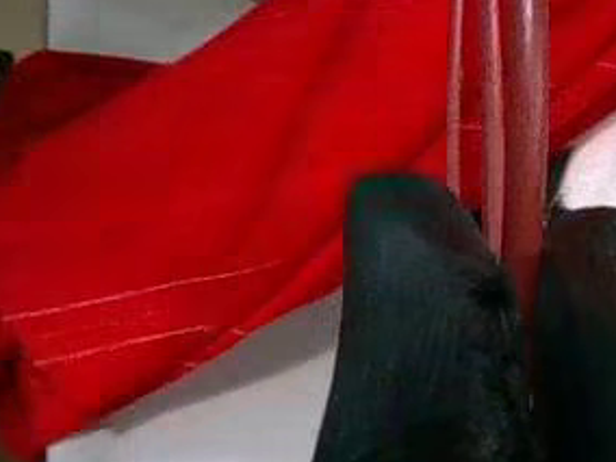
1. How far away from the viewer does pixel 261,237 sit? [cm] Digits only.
27.2
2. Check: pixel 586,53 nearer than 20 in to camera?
yep
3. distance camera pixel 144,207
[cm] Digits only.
28.0
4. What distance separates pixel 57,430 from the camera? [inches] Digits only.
11.4
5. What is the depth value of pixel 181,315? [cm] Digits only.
28.2
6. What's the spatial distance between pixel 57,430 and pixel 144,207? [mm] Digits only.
73
